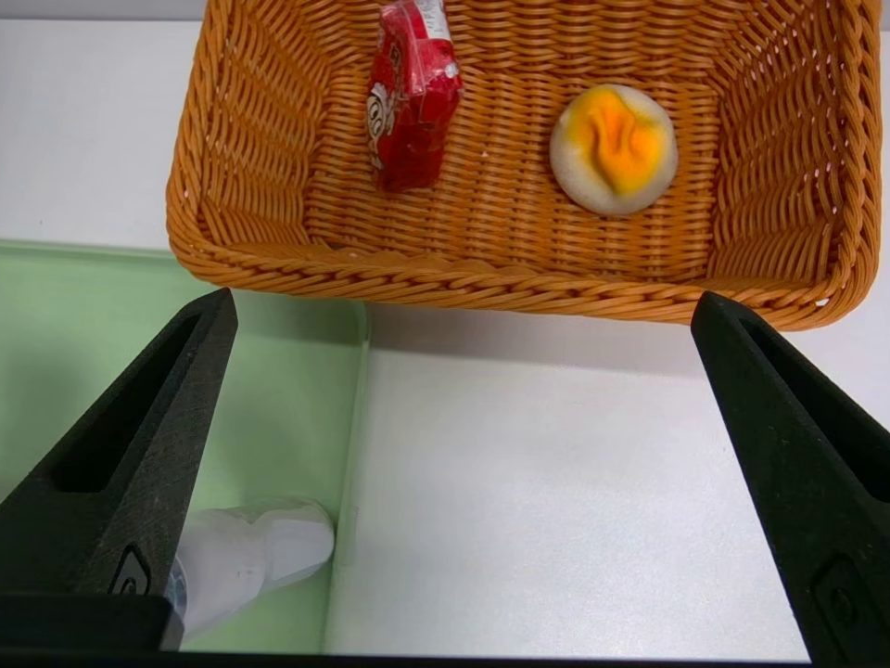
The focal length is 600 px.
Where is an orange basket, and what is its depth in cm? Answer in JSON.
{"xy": [239, 140], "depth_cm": 30.2}
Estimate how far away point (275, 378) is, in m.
0.337
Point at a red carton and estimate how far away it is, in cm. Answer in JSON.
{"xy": [410, 102], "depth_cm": 25.1}
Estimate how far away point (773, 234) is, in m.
0.269
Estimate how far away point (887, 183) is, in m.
0.322
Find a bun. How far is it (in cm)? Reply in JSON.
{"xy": [615, 148], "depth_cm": 29.0}
